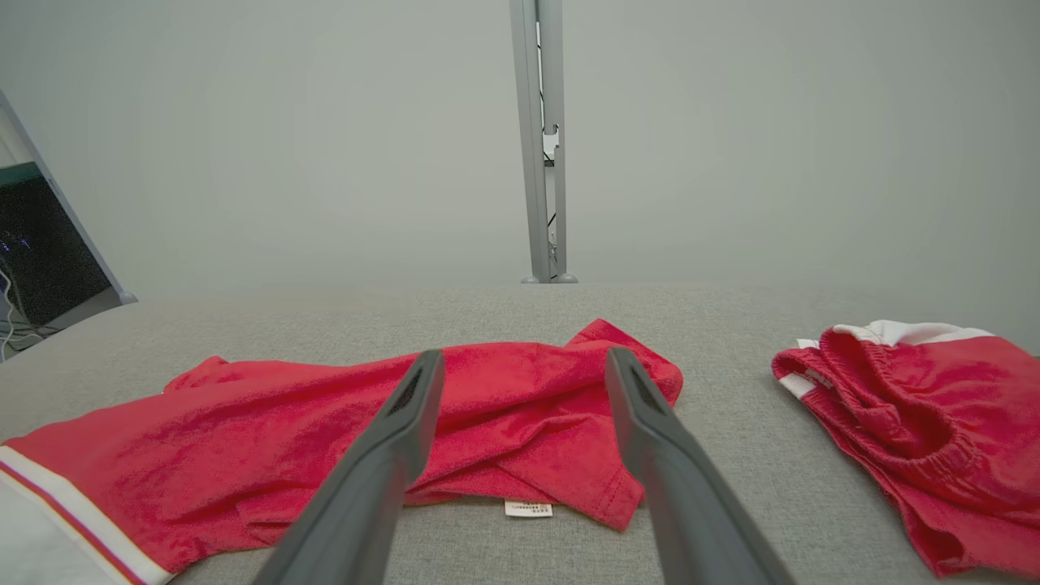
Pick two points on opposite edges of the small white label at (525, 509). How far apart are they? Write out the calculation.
Actual size ≈ 2.6 cm
Endpoints: (504, 508), (553, 512)
Apparent size = sqrt((553 - 504)^2 + (512 - 508)^2) = 49 px
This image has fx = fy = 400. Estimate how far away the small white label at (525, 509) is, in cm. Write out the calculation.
Distance = focal length * actual size / apparent size = 400 * 2.6 / 49 = 21.2 cm
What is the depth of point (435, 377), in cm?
9.6
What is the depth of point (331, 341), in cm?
38.1
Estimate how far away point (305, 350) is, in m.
0.369
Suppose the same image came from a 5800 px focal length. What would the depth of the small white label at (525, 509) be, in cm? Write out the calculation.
Distance = focal length * actual size / apparent size = 5800 * 2.6 / 49 = 307.8 cm
